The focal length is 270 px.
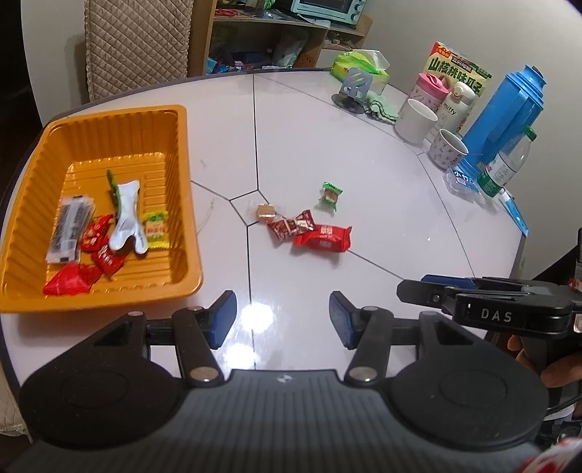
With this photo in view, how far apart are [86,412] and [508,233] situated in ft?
2.49

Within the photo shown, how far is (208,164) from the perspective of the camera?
37.1 cm

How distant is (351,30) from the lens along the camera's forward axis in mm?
1122

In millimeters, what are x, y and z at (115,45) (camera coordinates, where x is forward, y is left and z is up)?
(686, 631, 689)

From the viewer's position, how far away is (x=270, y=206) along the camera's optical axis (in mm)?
338

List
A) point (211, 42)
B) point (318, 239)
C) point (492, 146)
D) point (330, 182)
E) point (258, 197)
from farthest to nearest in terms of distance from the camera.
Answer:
point (211, 42) → point (492, 146) → point (330, 182) → point (258, 197) → point (318, 239)

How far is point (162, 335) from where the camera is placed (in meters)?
0.09

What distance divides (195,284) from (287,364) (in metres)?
0.13

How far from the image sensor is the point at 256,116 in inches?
18.47

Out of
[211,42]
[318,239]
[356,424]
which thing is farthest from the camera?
[211,42]

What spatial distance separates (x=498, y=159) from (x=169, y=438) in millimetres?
661

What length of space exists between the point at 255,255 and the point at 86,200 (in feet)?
0.72

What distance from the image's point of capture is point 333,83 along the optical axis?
661 millimetres

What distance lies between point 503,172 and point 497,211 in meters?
0.15

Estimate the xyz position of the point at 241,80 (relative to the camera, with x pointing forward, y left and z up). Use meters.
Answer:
(0.543, 0.097, 0.337)

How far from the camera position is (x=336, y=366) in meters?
0.26

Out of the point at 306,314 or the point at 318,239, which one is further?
the point at 318,239

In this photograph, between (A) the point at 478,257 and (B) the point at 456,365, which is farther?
(A) the point at 478,257

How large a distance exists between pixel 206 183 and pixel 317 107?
33.4cm

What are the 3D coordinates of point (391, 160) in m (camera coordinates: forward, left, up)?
(0.503, -0.215, 0.140)

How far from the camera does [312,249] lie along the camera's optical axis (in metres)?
0.33

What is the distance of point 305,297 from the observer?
0.29 metres

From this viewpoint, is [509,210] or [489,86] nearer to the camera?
[509,210]
